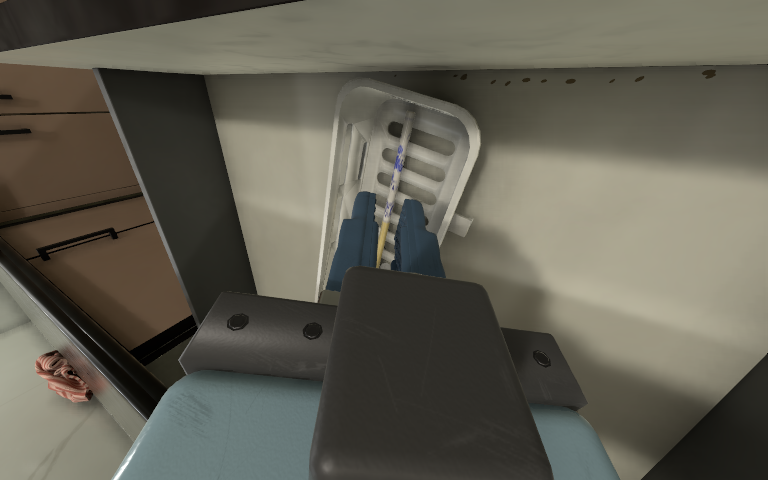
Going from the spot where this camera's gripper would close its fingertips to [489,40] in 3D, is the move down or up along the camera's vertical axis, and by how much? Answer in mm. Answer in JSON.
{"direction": "up", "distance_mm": 52}

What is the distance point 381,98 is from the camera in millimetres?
199

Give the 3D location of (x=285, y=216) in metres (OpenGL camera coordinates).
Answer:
(-0.121, 0.029, -0.331)

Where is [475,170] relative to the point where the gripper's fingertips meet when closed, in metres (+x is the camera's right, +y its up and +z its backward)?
(0.067, 0.038, -0.043)

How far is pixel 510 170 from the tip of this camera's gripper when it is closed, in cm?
9.9

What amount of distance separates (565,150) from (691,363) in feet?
0.552

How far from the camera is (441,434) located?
0.114ft

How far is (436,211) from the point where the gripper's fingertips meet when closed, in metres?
0.078

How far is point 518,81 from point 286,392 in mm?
200

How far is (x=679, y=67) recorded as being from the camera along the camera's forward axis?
13.4 centimetres

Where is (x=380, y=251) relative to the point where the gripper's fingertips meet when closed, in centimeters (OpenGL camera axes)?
(-0.5, -2.5, -10.5)

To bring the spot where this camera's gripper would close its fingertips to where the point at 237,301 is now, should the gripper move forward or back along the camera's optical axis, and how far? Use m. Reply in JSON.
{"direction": "back", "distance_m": 0.089}

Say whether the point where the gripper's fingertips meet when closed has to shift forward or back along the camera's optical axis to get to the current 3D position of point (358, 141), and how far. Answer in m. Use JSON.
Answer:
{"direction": "forward", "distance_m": 0.056}

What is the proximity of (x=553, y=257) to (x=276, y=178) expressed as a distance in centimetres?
28.6

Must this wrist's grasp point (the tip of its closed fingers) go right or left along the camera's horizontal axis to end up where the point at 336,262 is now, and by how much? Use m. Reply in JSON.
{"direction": "left", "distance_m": 0.019}

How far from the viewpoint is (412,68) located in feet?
0.590

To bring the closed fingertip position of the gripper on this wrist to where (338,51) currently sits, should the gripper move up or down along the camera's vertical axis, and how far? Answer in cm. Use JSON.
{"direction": "up", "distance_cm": 6.9}

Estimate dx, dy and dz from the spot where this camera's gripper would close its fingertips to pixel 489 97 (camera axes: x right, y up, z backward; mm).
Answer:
(68, 80, -20)

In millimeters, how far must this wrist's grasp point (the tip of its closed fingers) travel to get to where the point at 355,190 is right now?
95

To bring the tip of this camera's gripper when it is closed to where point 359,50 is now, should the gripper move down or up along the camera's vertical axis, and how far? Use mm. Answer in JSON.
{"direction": "up", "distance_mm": 67}
